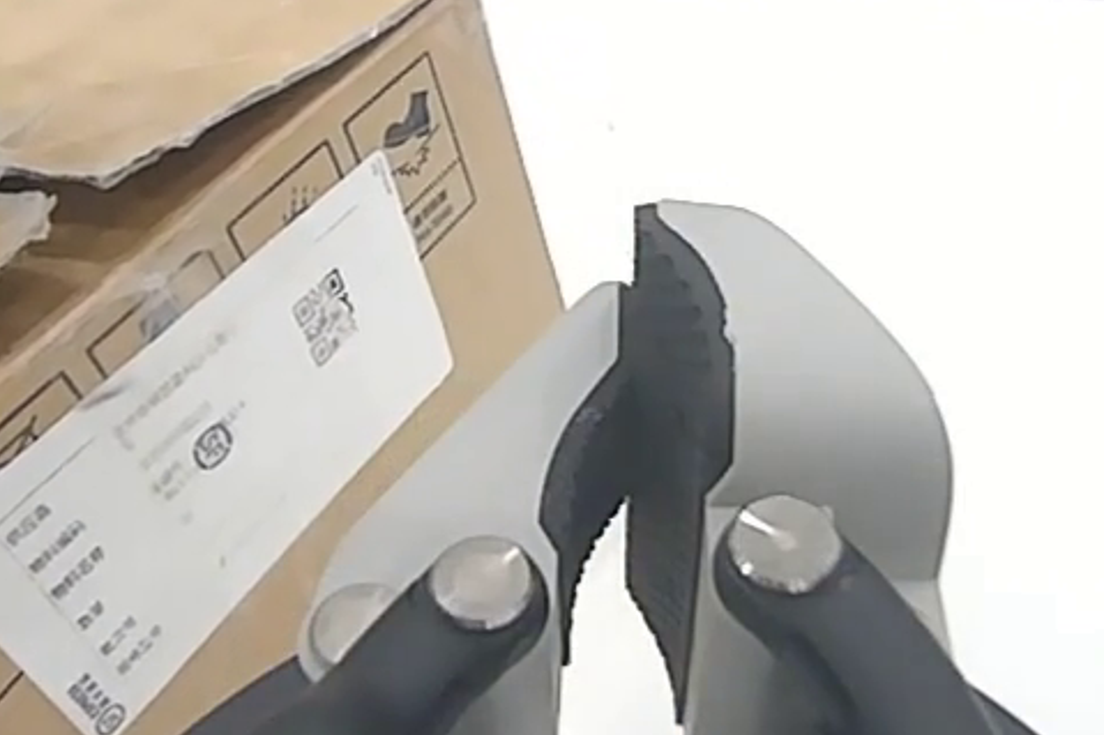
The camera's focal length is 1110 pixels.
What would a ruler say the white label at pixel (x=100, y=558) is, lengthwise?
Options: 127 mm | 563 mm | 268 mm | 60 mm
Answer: 127 mm
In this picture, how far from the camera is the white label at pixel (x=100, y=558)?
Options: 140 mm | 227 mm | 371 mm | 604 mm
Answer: 227 mm
